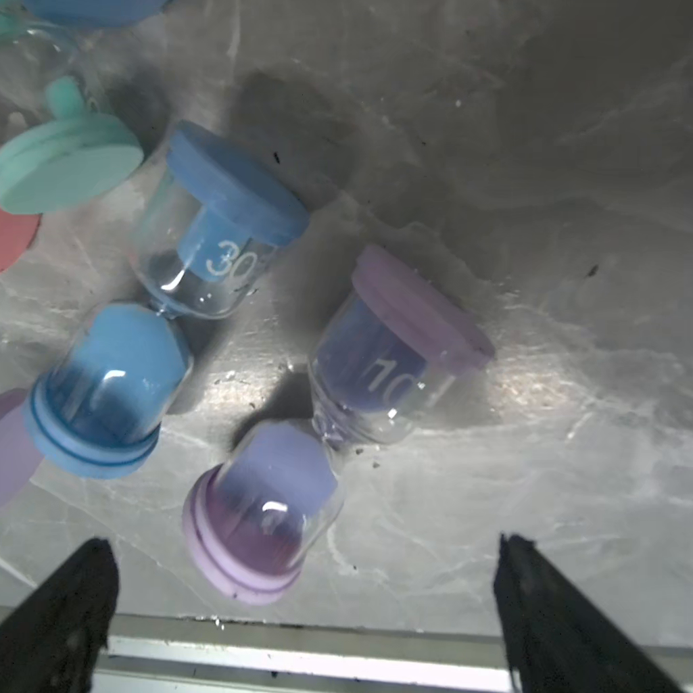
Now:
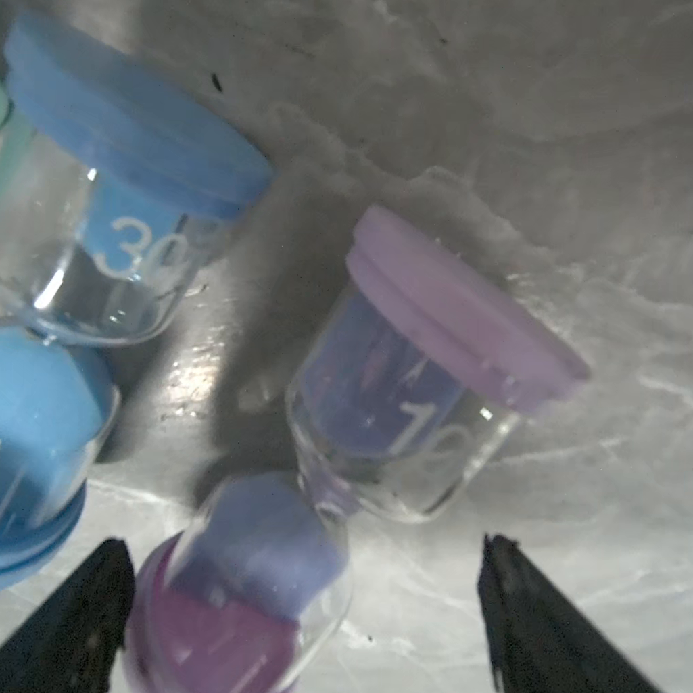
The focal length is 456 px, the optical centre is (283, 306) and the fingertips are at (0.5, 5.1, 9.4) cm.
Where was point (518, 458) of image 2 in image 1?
[466, 430]
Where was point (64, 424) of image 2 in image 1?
[163, 369]
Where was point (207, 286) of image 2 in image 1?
[258, 290]
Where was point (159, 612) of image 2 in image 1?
[210, 506]
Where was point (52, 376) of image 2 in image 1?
[158, 337]
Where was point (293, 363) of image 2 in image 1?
[311, 345]
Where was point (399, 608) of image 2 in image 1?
[378, 543]
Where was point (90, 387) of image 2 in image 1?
[180, 348]
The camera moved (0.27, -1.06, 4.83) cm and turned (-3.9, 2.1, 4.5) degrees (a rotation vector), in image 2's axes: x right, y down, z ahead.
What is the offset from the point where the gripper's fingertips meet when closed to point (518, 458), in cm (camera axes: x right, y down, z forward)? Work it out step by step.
Match in image 1: (466, 430)
Lens distortion: small
Corrected for the turn = (466, 430) rotated by (3.9, -2.1, -4.5) degrees = (452, 382)
Parallax in y = 382 - 458 = -76 px
Pixels from centre = 382 - 306 = 76 px
Depth = (focal length * move down - pixels from centre * move ahead) / parallax = (456 * (-1.06) - 76 * 4.83) / (-76) = (-483.36 - 367.08) / (-76) = -850.44 / (-76) = 11.2 cm
Right of the camera ≈ 5.8 cm
Down from the camera ≈ 3.5 cm
Offset = (right, down, depth) - fingertips = (5.8, 3.5, 11.2) - (0.5, 5.1, 9.4) = (5.3, -1.6, 1.8) cm
Would the fingertips close on that exact spot? no
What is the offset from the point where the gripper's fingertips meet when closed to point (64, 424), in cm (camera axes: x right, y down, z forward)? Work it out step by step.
Match in image 1: (163, 369)
Lens distortion: small
Corrected for the turn = (163, 369) rotated by (3.9, -2.1, -4.5) degrees = (150, 348)
Parallax in x = 150 - 64 = 86 px
Pixels from centre = 150 - 283 = -133 px
Depth = (focal length * move right - pixels from centre * move ahead) / parallax = (456 * 0.27 - (-133) * 4.83) / 86 = (123.12 - (-642.39)) / 86 = 765.51 / 86 = 8.9 cm
Right of the camera = (x - centre x) * depth / focal length = (64 - 283) * 8.9 / 456 = -4.3 cm
Down from the camera = (y - centre y) * depth / focal length = (424 - 306) * 8.9 / 456 = 2.3 cm
Offset = (right, down, depth) - fingertips = (-4.3, 2.3, 8.9) - (0.5, 5.1, 9.4) = (-4.8, -2.8, -0.5) cm
Would the fingertips close on that exact spot? no
